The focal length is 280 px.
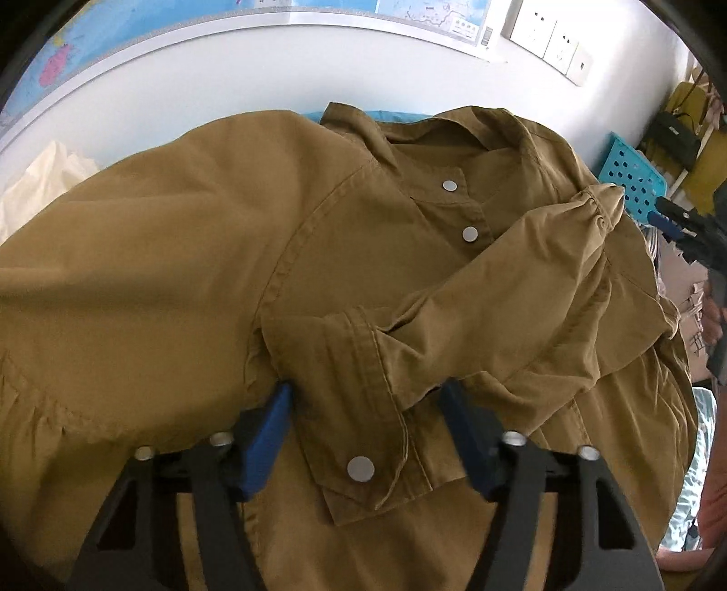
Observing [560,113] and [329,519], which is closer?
[329,519]

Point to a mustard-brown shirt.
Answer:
(182, 255)

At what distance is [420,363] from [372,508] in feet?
0.21

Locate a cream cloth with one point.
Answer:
(41, 182)

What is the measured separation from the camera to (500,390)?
11.0 cm

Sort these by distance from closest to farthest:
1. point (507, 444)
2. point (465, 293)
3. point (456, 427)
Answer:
1. point (507, 444)
2. point (456, 427)
3. point (465, 293)

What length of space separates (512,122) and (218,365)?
285 millimetres

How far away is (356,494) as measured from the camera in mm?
96

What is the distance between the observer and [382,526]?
0.09 meters

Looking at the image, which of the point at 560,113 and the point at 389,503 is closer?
the point at 389,503

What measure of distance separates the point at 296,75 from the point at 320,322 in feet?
0.77

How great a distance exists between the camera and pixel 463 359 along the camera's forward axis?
11.4 cm

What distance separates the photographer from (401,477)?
98 mm

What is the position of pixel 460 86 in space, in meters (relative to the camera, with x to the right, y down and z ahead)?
(0.119, -0.274, 0.248)

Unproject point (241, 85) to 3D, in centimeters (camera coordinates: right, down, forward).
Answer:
(-11.2, -20.6, 17.8)

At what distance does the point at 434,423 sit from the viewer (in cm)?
10.3

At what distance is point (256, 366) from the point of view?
0.12 meters

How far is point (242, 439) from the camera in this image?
0.231 ft

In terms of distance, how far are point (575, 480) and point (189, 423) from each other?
14.0cm
